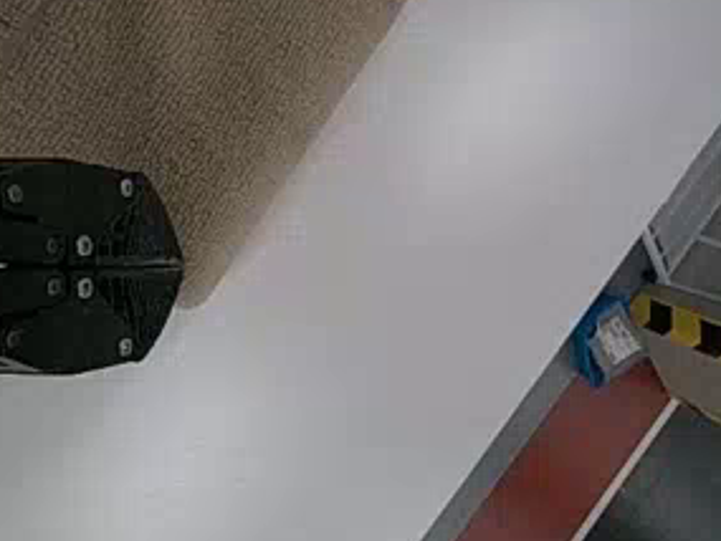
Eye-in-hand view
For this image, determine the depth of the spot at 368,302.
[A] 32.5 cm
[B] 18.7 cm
A

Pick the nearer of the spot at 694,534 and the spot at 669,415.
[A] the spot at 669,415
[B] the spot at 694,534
A

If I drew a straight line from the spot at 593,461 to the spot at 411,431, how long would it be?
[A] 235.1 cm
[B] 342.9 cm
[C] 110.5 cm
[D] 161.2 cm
A

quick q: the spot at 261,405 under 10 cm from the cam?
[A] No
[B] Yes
A

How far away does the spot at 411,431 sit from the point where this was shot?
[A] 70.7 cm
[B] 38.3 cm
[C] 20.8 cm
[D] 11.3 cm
B

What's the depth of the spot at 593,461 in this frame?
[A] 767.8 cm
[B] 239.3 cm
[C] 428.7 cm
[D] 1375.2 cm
B

